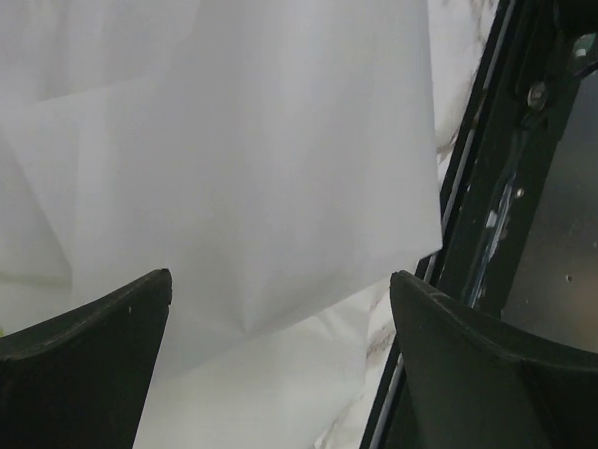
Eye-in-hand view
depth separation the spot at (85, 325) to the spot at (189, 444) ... 118 millimeters
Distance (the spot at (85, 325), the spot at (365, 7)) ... 272 millimeters
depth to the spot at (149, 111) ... 221 millimeters
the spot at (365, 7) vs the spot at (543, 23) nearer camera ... The spot at (365, 7)
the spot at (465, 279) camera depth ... 405 millimeters
